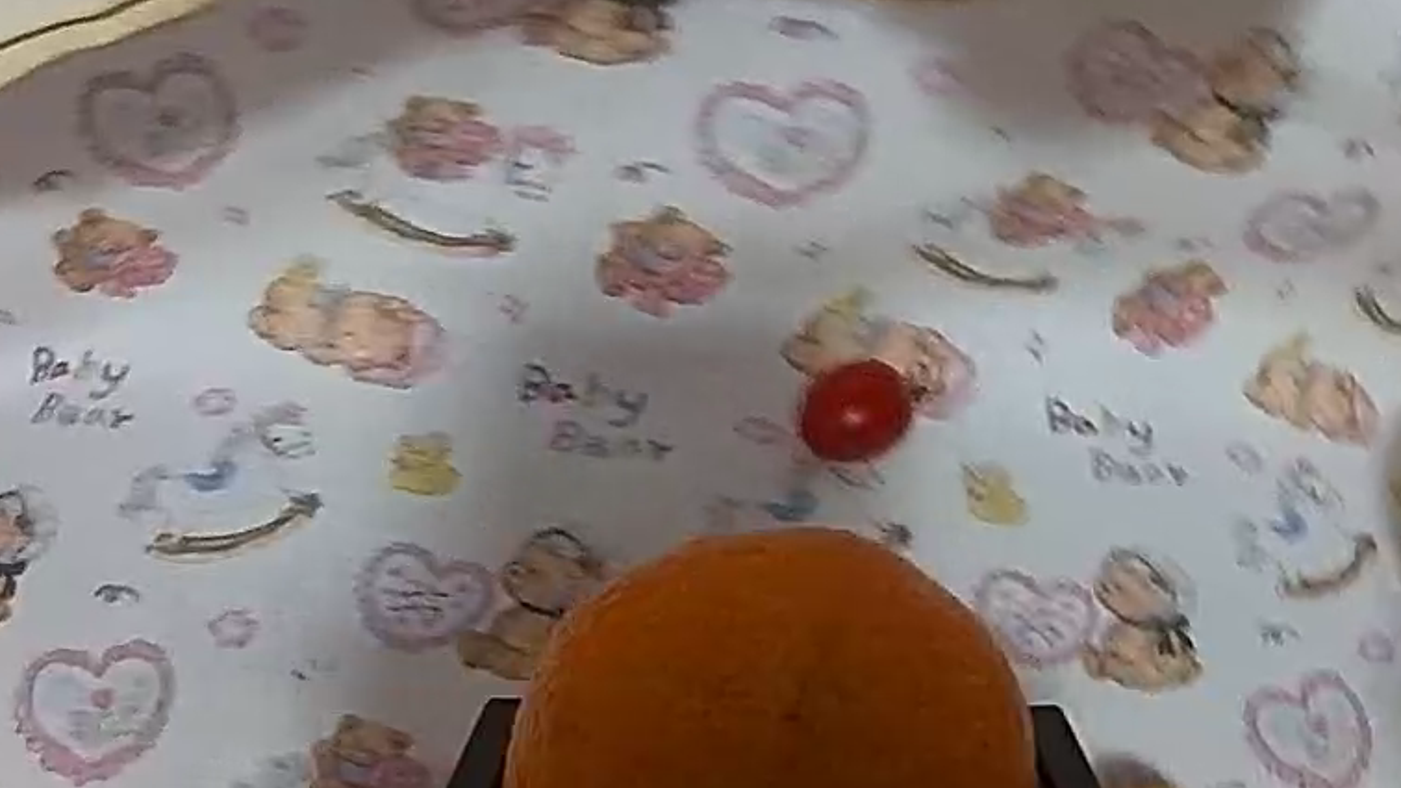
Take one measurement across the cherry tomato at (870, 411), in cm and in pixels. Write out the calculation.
Actual size ≈ 2.7 cm
Edge pixels: (799, 411), (916, 411)
Size in the image = 916 - 799 = 117 px
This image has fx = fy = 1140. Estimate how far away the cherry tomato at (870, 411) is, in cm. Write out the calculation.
Distance = focal length · actual size / size in the image = 1140 · 2.7 / 117 = 26.3 cm
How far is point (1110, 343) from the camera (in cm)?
29.1
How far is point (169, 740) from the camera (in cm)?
19.6
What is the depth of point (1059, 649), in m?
0.241
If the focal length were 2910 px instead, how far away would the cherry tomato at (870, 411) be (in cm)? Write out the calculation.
Distance = focal length · actual size / size in the image = 2910 · 2.7 / 117 = 67.2 cm
